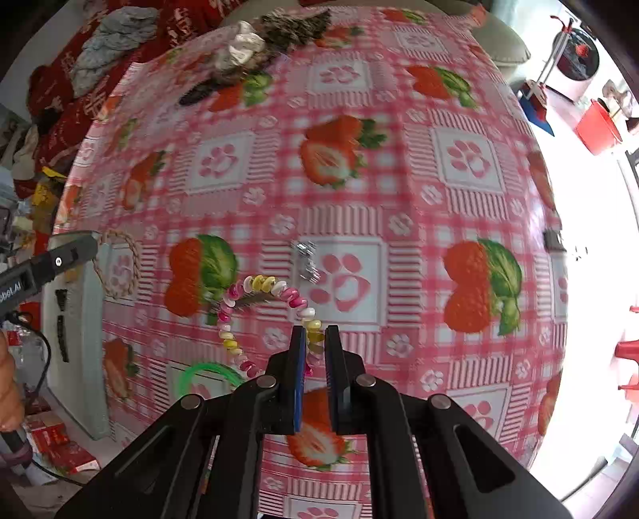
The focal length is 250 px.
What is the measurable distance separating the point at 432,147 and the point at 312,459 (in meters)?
0.297

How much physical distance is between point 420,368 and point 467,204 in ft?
0.467

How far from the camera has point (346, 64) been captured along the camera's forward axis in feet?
0.726

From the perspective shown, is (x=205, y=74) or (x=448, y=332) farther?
(x=205, y=74)

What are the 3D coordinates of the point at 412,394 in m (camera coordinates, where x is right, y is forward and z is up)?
(0.077, 0.161, -0.095)

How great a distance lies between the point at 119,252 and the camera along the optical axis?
0.233 m

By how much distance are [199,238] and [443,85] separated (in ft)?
1.062

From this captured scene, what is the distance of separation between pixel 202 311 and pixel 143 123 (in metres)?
0.338

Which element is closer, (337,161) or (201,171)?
(337,161)

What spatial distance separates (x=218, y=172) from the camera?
221 mm

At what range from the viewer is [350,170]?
0.197 meters

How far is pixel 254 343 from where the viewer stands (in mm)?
189

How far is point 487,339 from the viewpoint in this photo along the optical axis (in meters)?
0.157

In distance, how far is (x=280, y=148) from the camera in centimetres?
21.3

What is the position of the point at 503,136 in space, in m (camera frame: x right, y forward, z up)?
(0.210, 0.177, 0.150)

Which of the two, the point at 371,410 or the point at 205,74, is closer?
the point at 371,410

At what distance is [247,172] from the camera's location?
215 mm
